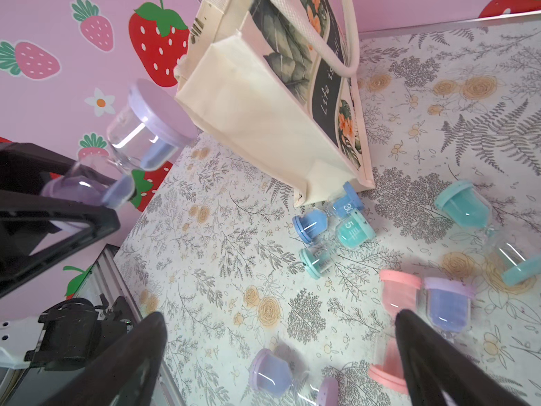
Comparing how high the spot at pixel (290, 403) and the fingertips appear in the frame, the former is lower.
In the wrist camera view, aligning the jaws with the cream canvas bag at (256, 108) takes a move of 3 centimeters to the left and 5 centimeters up.
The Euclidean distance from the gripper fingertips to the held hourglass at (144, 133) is 11 centimeters.
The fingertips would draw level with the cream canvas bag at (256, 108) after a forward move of 21 centimeters.
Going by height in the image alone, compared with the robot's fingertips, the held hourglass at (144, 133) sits higher.
